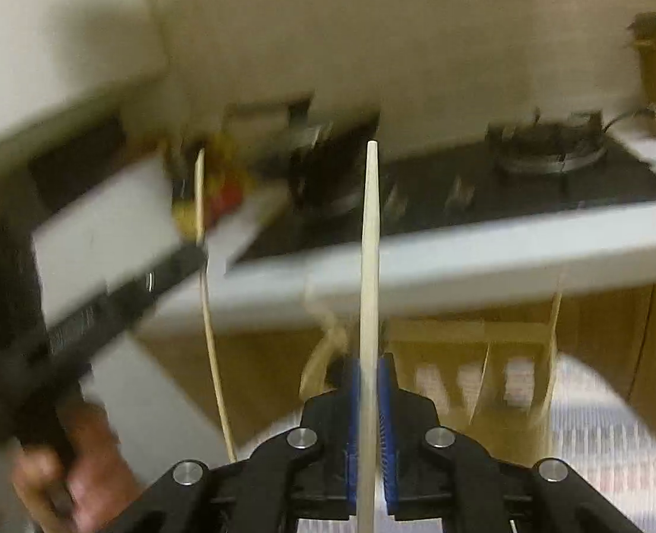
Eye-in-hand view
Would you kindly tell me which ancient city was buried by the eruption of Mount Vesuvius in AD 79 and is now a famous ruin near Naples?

Pompeii

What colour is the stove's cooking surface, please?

Black

Please give distance of the spot located at [496, 368] from the spot located at [371, 250].

~17.1 cm

Which of point [497, 235] and the spot located at [496, 368] is the camera farther from?

Point [497, 235]

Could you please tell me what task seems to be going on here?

Handling chopsticks with grippers

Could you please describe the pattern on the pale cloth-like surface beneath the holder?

It has a pattern of rows of short, thin stripes.

